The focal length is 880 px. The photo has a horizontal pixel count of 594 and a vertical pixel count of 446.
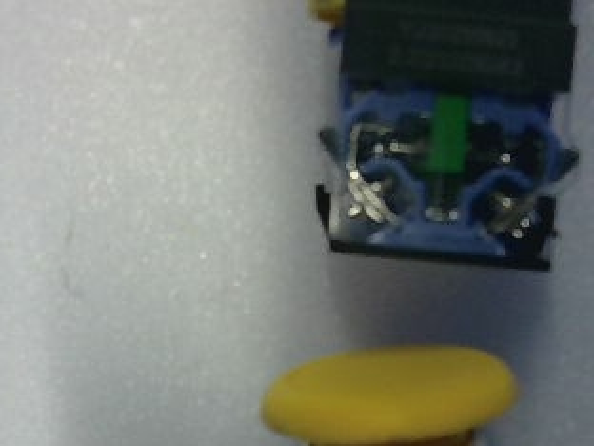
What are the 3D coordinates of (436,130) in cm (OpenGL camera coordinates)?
(2.0, 1.3, -12.5)

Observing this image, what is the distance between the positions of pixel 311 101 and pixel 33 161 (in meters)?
0.05

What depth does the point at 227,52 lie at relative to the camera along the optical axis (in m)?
0.15

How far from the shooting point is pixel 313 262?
0.16m

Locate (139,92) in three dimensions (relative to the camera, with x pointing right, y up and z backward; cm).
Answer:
(-2.7, 2.2, -15.6)

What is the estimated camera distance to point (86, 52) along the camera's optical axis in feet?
0.51

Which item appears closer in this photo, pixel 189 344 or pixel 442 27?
pixel 442 27

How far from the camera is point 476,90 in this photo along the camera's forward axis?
12.4 cm

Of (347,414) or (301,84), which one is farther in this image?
(301,84)

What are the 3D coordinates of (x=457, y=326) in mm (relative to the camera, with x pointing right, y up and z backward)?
(29, -18, -155)

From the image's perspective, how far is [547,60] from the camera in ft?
0.40

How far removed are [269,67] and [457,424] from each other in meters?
0.07

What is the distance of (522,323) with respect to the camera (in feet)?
0.51

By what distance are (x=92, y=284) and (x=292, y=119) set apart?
0.149 feet

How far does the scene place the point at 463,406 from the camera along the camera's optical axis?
0.420 feet

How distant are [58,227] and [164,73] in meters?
0.03

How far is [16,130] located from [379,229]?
69mm

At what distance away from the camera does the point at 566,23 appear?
0.12 metres

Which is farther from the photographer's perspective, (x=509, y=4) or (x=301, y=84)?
(x=301, y=84)

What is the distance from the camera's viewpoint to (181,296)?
157mm

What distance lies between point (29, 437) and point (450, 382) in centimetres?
7.7
